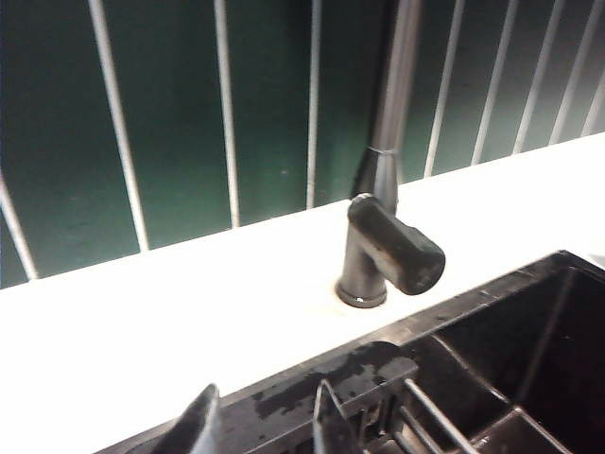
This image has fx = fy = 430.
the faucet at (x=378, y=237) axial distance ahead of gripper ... 0.17 metres
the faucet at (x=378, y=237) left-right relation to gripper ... right
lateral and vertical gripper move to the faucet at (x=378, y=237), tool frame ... 0.05 metres right / 0.06 metres down
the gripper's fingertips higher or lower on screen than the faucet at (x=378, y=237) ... lower
